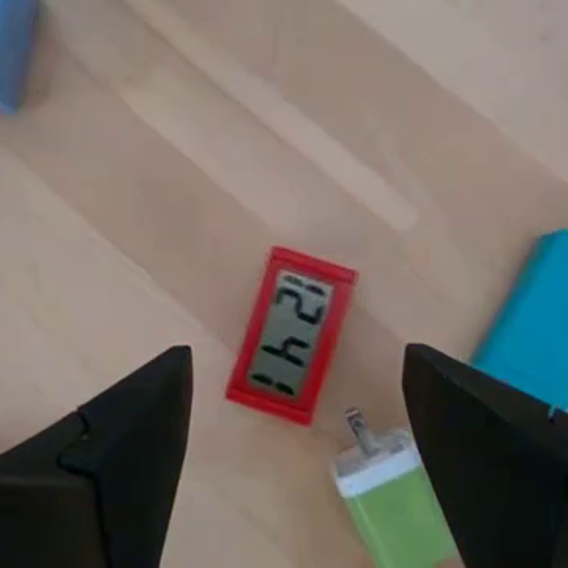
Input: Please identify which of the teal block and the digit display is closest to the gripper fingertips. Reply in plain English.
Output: That would be the digit display.
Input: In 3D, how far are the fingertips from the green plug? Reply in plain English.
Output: Close to 88 millimeters.
